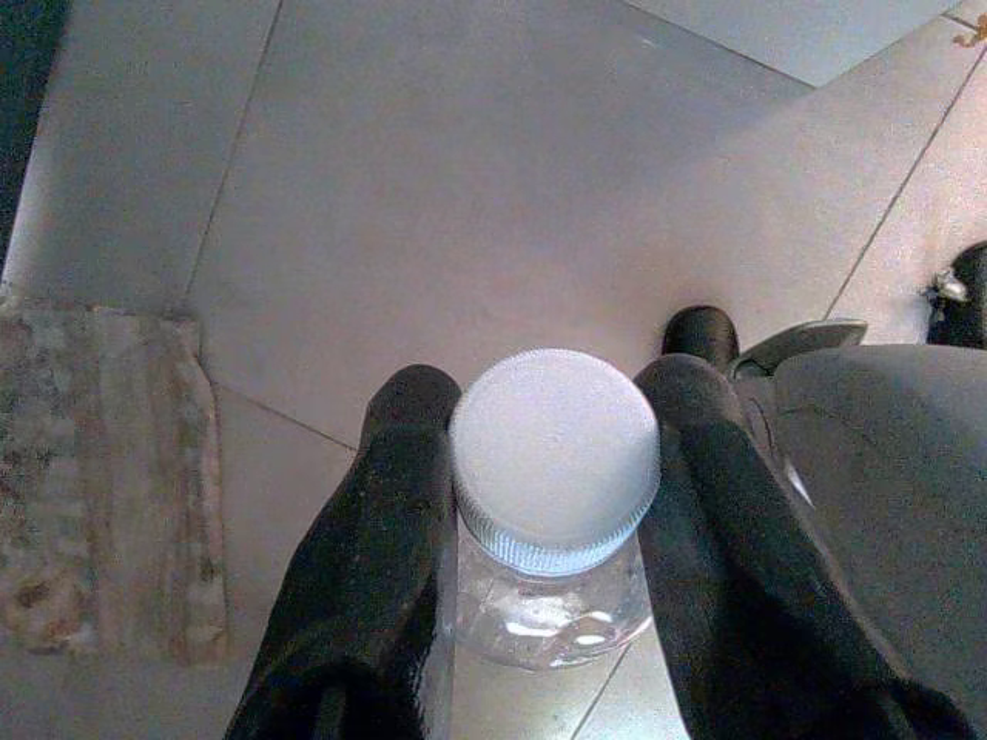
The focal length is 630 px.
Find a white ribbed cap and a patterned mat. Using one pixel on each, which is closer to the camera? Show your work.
White ribbed cap: pixel (555, 464), depth ≈ 8.0 cm
Patterned mat: pixel (108, 480), depth ≈ 66.3 cm
Compare the depths: 8.0 < 66.3
Closer to the camera: white ribbed cap
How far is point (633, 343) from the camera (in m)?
0.60
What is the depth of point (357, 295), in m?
0.63
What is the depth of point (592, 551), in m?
0.08
